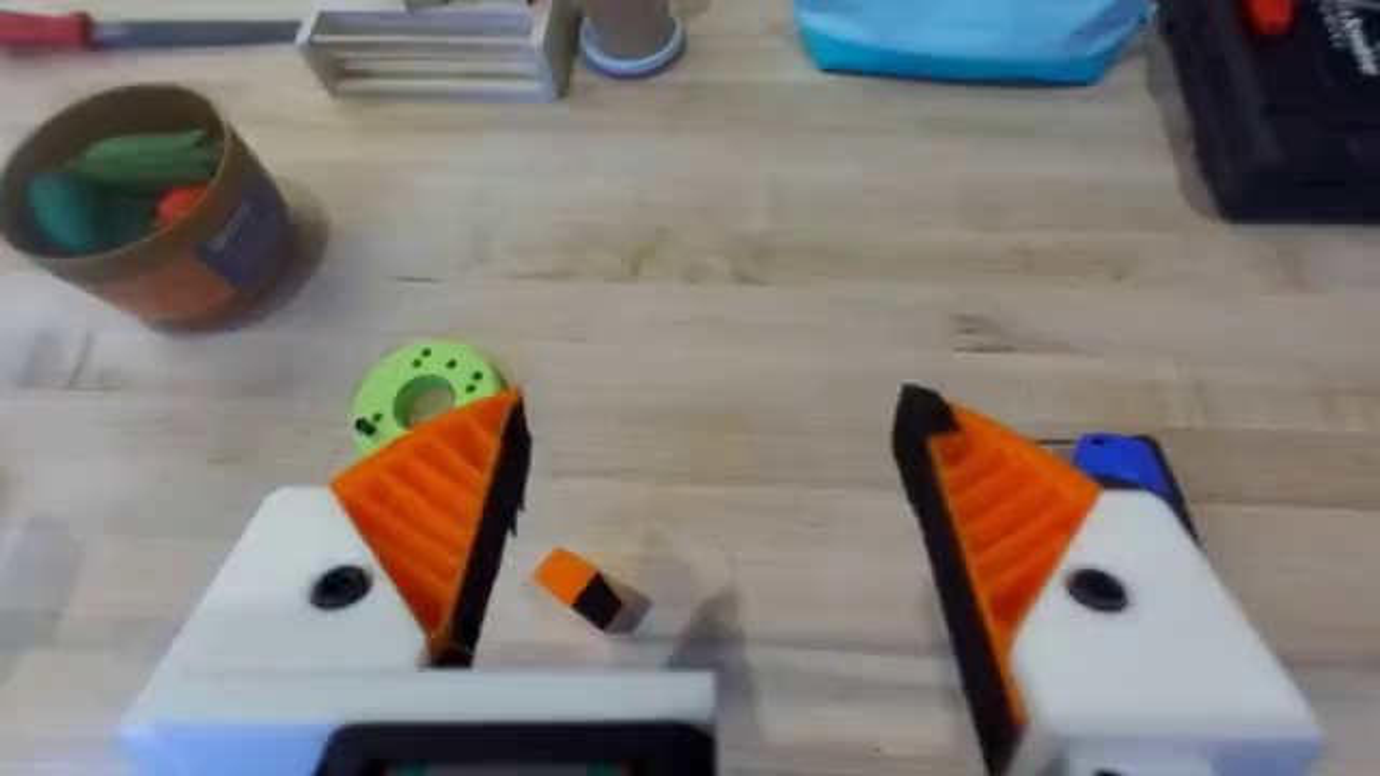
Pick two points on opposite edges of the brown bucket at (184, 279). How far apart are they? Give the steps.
Actual span ~ 13.6 cm
Opposite edges: (104, 298), (208, 99)
Apparent span = sqrt((208 - 104)**2 + (298 - 99)**2) = 225 px
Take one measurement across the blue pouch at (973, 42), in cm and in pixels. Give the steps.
Actual span ~ 22.2 cm
Opposite edges: (805, 42), (1126, 42)
Apparent span = 1126 - 805 = 321 px
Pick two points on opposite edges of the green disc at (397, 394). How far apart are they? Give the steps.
Actual span ~ 8.1 cm
Opposite edges: (352, 416), (479, 356)
Apparent span = sqrt((479 - 352)**2 + (416 - 356)**2) = 140 px
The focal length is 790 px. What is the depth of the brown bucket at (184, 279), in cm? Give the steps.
Depth = focal length * actual span / apparent span = 790 * 13.6 / 225 = 47.8 cm
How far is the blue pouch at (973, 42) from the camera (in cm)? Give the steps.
Depth = focal length * actual span / apparent span = 790 * 22.2 / 321 = 54.6 cm
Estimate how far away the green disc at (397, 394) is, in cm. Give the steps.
Depth = focal length * actual span / apparent span = 790 * 8.1 / 140 = 45.7 cm
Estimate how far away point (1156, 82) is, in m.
0.567
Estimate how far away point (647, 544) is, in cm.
44.0
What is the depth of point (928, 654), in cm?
40.5
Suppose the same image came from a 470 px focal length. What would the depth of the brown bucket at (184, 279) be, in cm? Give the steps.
Depth = focal length * actual span / apparent span = 470 * 13.6 / 225 = 28.4 cm
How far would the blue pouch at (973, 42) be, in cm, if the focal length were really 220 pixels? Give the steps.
Depth = focal length * actual span / apparent span = 220 * 22.2 / 321 = 15.2 cm
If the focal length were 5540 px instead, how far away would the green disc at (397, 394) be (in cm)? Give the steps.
Depth = focal length * actual span / apparent span = 5540 * 8.1 / 140 = 320.5 cm
